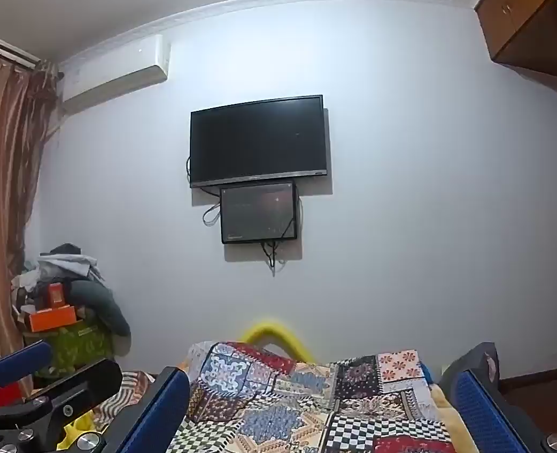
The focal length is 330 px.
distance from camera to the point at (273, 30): 5.8 ft
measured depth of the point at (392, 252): 5.3 ft
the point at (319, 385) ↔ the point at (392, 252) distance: 3.0 ft
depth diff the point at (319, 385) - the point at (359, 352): -2.3 ft
